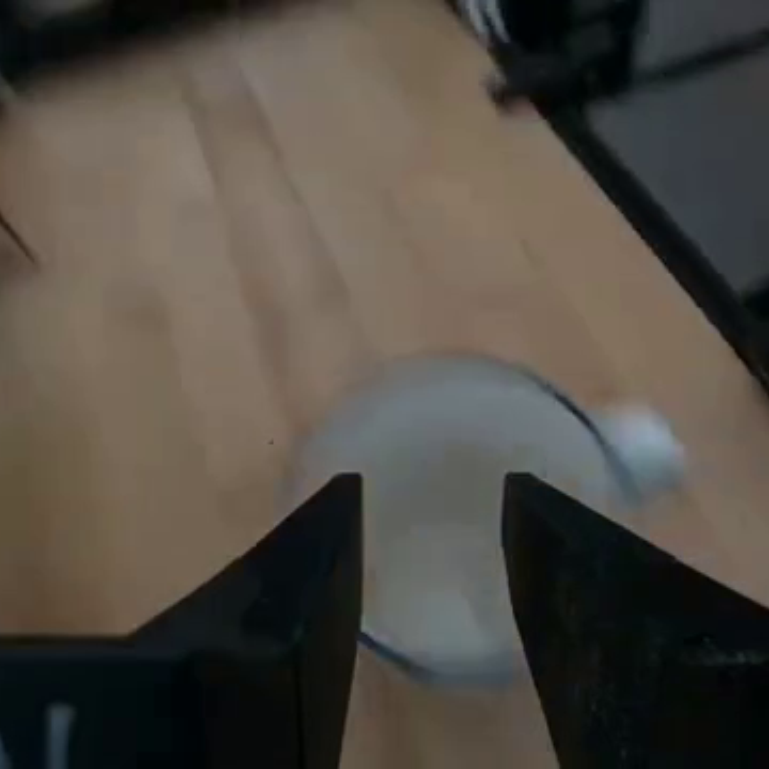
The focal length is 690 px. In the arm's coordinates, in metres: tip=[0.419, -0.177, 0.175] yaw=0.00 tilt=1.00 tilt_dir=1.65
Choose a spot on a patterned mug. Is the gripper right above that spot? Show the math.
Patterned mug: pixel (430, 436)
Where the gripper would land: (462, 643)
Error right in the image ≈ -0.005 m
Error up in the image ≈ 0.057 m
Image right, in the arm's axes = (cos(yaw), sin(yaw)) = (cos(0.00), sin(0.00)) = (1.000, 0.000)
Image up, in the arm's axes = (-sin(yaw), cos(yaw)) = (0.000, 1.000)
Move = error right × image right + error up × image up = -0.005 × (1.000, 0.000) + 0.057 × (0.000, 1.000) = (-0.005, 0.057) m
Goal = tip + move = (0.419, -0.177) + (-0.005, 0.057) = (0.414, -0.120) m
Distance to move = √((-0.005)² + 0.057²) = 0.057 m
Lined up (within 0.02 m)? 0.057 ≥ 0.02, so no
